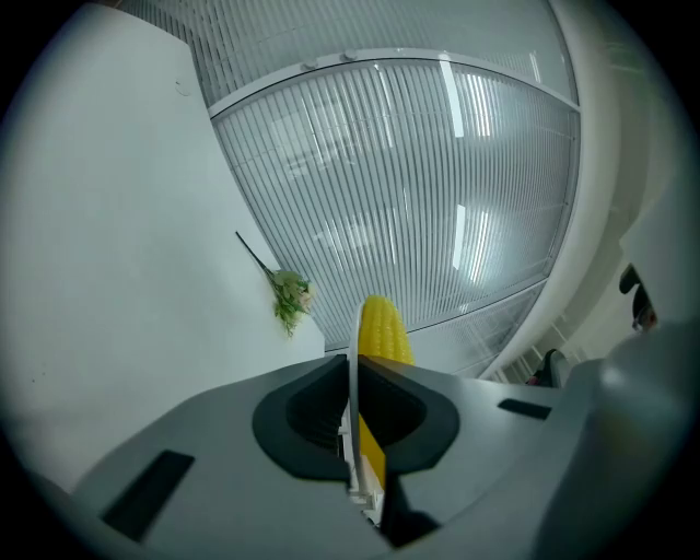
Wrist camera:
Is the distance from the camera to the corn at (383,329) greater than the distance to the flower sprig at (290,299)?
no

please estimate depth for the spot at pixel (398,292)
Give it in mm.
678

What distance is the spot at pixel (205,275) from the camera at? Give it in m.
0.229

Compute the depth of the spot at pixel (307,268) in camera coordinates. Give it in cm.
56.7

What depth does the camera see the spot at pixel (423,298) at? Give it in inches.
28.1

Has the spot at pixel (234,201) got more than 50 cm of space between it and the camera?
no

